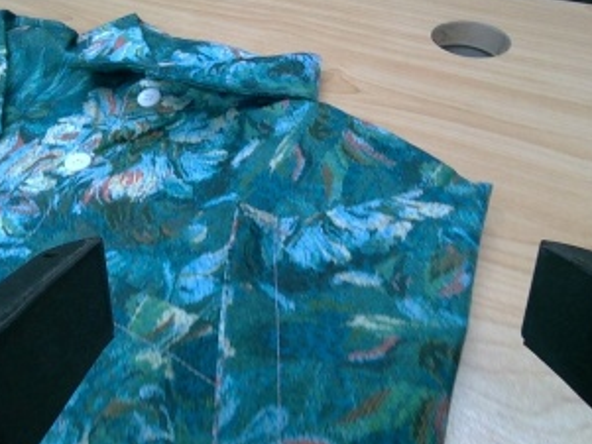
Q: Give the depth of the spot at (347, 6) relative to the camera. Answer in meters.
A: 0.320 meters.
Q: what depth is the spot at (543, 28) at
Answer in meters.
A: 0.295 meters.
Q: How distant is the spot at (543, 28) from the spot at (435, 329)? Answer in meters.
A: 0.259 meters.
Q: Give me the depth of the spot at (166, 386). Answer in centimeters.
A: 13.5 centimeters.
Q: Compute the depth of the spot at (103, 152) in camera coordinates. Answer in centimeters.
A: 21.0 centimeters.
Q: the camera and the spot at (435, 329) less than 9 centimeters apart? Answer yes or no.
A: No.
